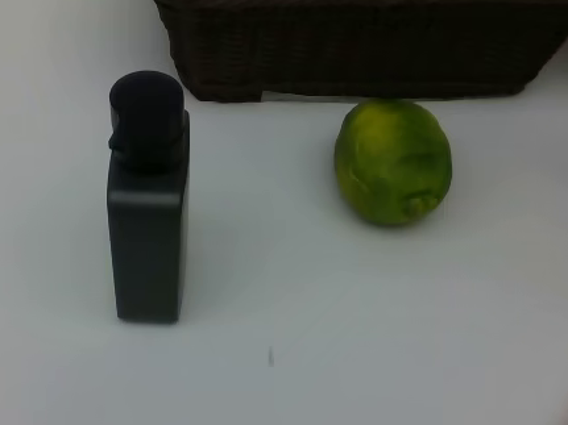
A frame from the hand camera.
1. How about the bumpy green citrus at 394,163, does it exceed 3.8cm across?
Yes.
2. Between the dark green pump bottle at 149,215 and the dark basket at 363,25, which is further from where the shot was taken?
The dark basket.
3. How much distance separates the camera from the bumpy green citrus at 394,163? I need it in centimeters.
44.5cm.
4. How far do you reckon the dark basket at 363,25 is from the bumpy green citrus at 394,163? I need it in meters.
0.092m.
